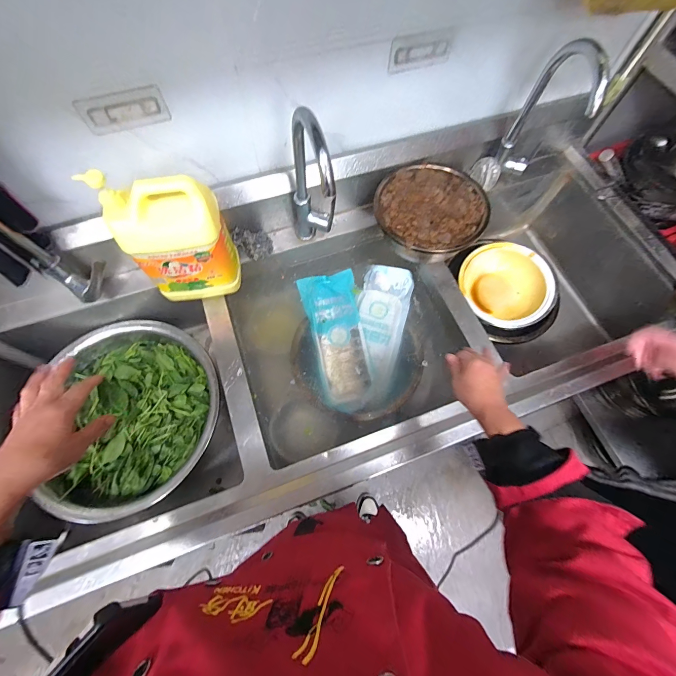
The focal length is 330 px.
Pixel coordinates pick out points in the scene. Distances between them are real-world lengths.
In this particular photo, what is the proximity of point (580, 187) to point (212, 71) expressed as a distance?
1.043 m

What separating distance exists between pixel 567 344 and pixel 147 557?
1.196 m

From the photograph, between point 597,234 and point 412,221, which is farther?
point 597,234

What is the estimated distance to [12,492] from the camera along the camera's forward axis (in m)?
0.331

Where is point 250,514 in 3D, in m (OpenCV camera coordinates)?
(-0.169, 0.342, 0.639)

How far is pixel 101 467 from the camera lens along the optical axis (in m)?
0.777

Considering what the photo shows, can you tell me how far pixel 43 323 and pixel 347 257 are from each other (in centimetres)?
80.1

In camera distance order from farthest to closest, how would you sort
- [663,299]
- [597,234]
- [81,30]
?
[597,234] → [663,299] → [81,30]

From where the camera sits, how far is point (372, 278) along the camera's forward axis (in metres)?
0.953

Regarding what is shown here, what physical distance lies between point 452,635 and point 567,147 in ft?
4.363

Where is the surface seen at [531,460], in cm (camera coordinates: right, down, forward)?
(23.5, 14.9, 40.1)

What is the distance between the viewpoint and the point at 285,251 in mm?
887

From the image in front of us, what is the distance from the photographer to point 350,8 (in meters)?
0.577

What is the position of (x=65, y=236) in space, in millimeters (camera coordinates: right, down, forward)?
(-589, -219, 714)

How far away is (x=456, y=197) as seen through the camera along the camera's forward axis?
824 millimetres

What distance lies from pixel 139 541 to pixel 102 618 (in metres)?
0.494

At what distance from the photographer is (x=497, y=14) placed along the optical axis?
0.668 m

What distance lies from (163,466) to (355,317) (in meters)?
0.616

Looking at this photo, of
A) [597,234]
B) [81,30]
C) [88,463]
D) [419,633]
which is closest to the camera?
[419,633]

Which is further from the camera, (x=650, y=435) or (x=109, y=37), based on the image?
(x=650, y=435)

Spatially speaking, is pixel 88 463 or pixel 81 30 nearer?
pixel 81 30

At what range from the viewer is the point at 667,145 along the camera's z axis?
108.0cm

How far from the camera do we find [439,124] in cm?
82.3
